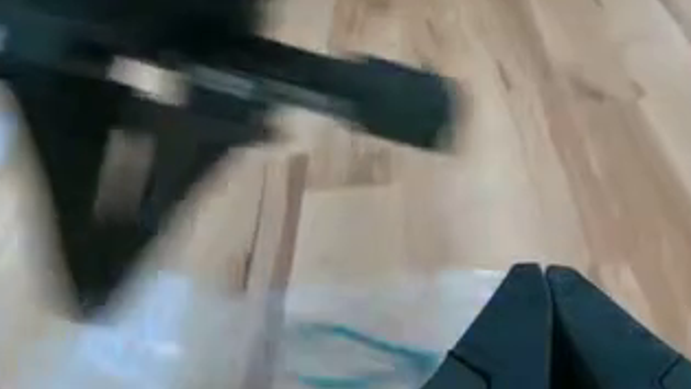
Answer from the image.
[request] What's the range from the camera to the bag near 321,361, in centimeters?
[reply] 25.5 centimeters
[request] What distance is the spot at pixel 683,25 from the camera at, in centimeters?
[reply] 41.6 centimeters
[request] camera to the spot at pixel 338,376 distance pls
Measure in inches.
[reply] 9.8 inches
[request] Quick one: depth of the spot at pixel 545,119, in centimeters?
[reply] 35.3 centimeters
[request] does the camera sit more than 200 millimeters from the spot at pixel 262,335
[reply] yep
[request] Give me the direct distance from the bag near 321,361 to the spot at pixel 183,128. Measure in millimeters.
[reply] 98 millimeters
